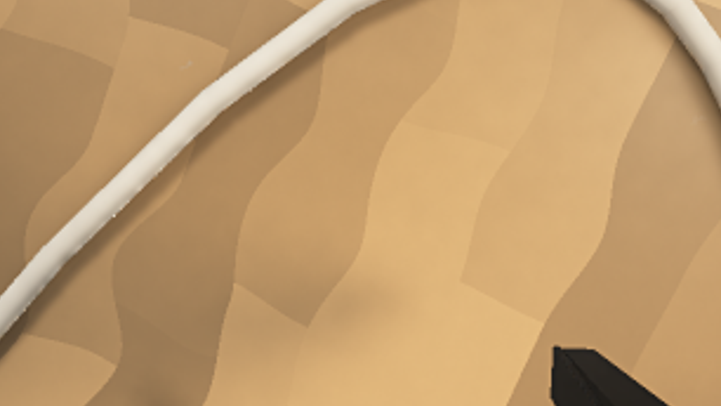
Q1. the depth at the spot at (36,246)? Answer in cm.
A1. The camera is 15.5 centimetres from the spot at (36,246).

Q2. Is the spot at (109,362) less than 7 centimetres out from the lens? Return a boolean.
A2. false

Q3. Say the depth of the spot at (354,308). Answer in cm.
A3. Maybe 15.6 centimetres.

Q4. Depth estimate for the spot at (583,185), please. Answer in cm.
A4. About 14.7 centimetres.

